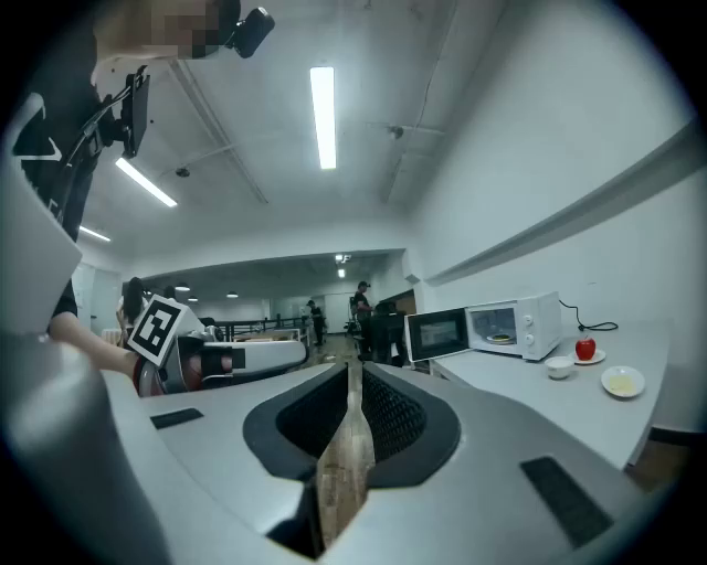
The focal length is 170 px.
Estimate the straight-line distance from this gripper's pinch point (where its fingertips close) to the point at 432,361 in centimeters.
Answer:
89.5

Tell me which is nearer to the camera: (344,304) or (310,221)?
(310,221)

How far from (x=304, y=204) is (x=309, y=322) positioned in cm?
317.0

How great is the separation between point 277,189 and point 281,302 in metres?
3.004

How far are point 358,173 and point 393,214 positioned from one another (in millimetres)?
1044

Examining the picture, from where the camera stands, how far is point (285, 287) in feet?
14.517

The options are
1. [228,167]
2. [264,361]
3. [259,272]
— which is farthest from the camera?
[259,272]

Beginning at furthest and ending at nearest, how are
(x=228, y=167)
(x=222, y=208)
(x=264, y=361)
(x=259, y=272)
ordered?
(x=259, y=272), (x=222, y=208), (x=228, y=167), (x=264, y=361)

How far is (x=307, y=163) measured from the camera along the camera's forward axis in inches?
86.75

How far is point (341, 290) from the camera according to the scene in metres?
4.667

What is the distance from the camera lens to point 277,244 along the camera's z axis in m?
2.776

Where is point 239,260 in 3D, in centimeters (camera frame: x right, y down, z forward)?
(-206.3, -36.5, 265.6)

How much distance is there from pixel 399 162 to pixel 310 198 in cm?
174.5

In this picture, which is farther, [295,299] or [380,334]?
[295,299]

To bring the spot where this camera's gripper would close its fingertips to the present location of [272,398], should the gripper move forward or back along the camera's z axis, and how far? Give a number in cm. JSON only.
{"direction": "back", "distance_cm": 4.8}

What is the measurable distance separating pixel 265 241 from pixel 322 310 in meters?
2.631

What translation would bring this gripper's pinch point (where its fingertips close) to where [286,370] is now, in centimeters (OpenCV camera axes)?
(-5.9, 3.5, 4.0)

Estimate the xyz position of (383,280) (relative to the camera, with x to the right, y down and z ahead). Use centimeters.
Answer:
(89.2, -0.8, 482.9)

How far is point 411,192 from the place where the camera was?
110.09 inches

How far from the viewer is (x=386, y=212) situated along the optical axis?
3095mm

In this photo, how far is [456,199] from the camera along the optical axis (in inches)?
65.60

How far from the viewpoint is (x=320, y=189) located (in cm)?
282.6

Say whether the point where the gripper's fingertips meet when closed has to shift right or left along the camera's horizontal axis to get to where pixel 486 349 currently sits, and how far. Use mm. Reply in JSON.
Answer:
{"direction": "right", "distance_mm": 675}

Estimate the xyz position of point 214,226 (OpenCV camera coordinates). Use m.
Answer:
(-2.781, -1.094, 2.688)

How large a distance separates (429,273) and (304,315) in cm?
341.4

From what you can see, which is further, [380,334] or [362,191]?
[362,191]

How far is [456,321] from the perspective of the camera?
0.821 metres
